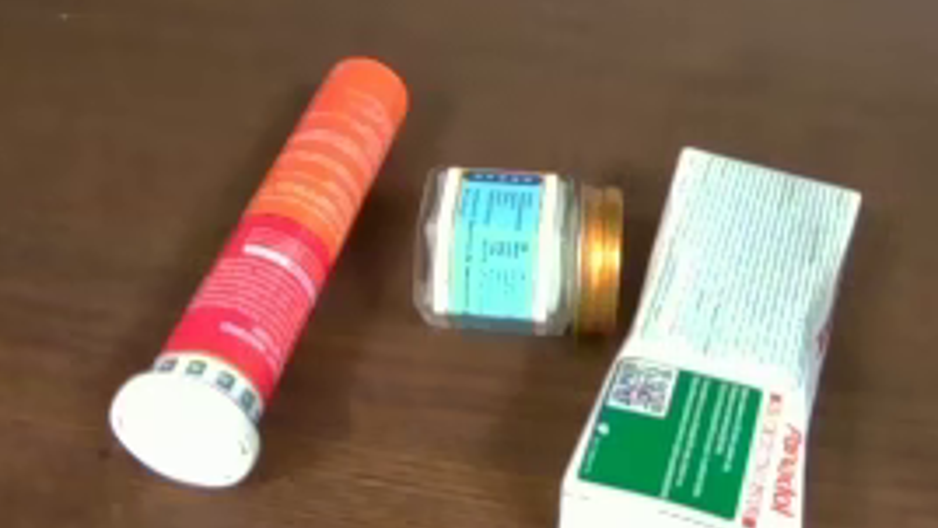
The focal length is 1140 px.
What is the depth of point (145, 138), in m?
0.361
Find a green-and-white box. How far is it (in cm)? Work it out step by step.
Pixel: (684, 480)
Endpoints: (619, 352), (809, 401)
Span in pixels = sqrt((809 - 619)^2 + (401 - 352)^2) = 196 px
Actual span ≈ 4.4 cm
Distance from the camera = focal length * actual span / span in pixels = 1140 * 4.4 / 196 = 25.6 cm
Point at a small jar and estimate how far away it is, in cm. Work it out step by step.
Pixel: (512, 225)
Endpoints: (417, 246), (616, 257)
Span in pixels = sqrt((616 - 417)^2 + (257 - 246)^2) = 199 px
Actual span ≈ 5.0 cm
Distance from the camera = focal length * actual span / span in pixels = 1140 * 5.0 / 199 = 28.6 cm
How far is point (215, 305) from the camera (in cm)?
26.9
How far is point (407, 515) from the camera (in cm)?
26.5
